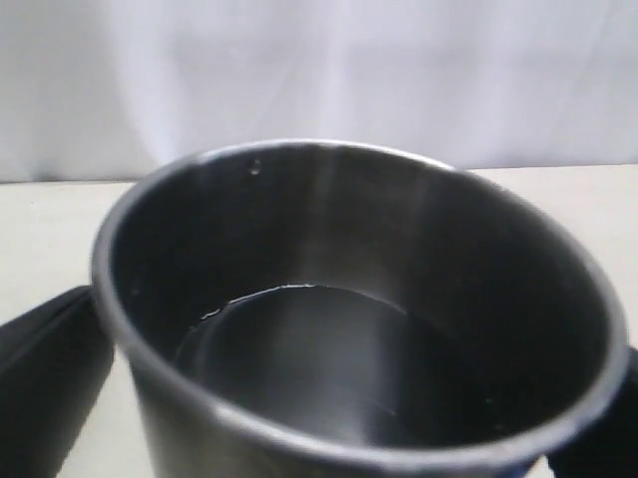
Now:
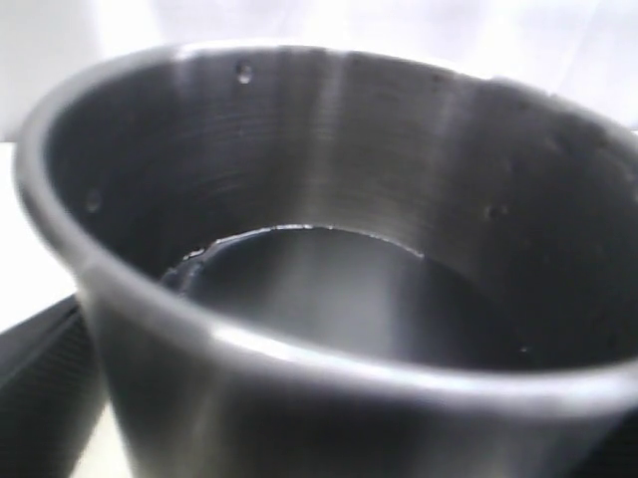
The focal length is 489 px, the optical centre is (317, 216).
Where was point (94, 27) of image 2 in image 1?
[118, 77]
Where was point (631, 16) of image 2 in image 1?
[626, 56]
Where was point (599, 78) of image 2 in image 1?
[596, 114]
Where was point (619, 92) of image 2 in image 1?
[617, 127]
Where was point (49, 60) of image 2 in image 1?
[76, 107]
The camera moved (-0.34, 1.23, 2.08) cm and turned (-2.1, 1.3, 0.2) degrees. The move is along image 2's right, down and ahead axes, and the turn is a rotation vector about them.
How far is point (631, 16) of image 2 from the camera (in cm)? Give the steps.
Same point in image 1: (626, 56)
Lens distortion: small
With the camera's turn undone = (626, 56) rotated by (2.1, -1.3, -0.2) degrees = (614, 37)
Shift in y = 37 - 16 = 21 px
Pixels from centre = 37 - 216 = -179 px
Depth = (focal length × move down - pixels from centre × move ahead) / shift = (489 × 1.23 - (-179) × 2.08) / 21 = (601.47 - (-372.32)) / 21 = 973.79 / 21 = 46.4 cm
